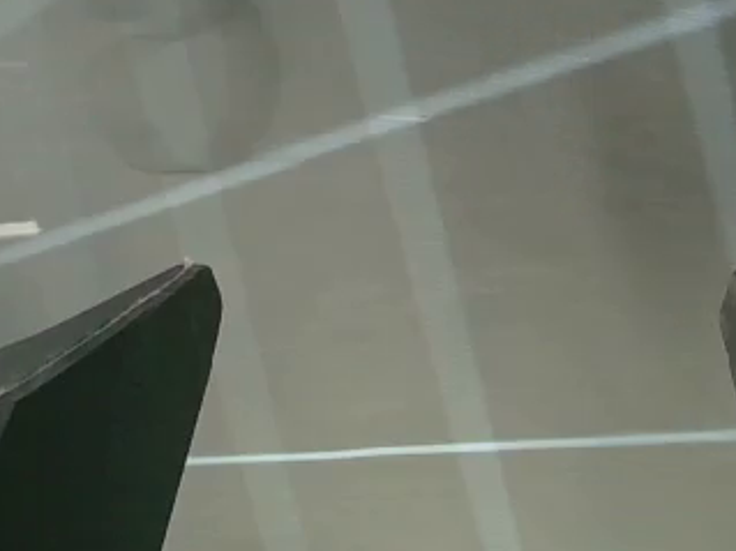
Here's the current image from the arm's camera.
Input: how far away is point column 333, row 526 from the camera in this shot
Report lengths in centimetres.
Output: 33.8 cm
Input: Which has more distance from the camera: point column 254, row 180 or point column 485, row 84?
Output: Point column 254, row 180
Input: Report the depth value at point column 404, row 217. Report lengths in centimetres.
Output: 28.4 cm
Input: Camera distance of point column 61, row 549? Report lengths in centimetres.
Output: 10.6 cm
